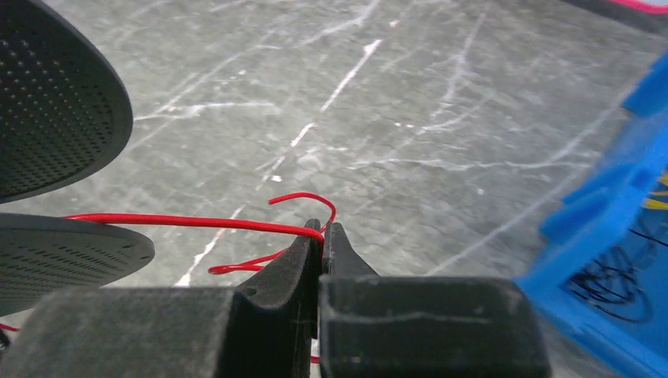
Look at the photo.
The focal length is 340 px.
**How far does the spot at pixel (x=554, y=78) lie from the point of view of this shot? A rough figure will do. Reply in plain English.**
It's roughly 309 millimeters from the lens.

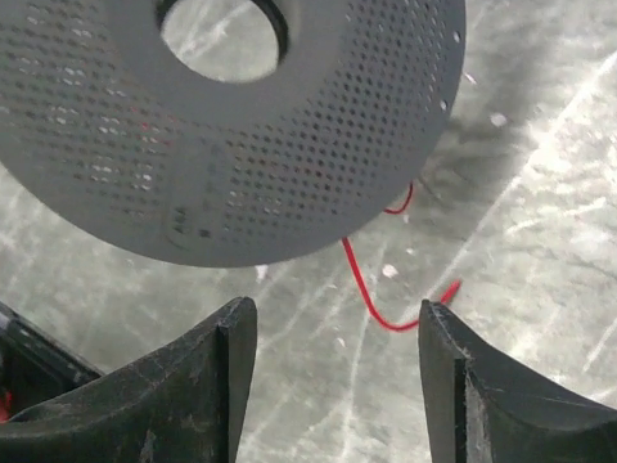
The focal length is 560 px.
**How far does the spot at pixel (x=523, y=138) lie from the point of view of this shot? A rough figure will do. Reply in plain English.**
It's roughly 265 millimeters from the lens.

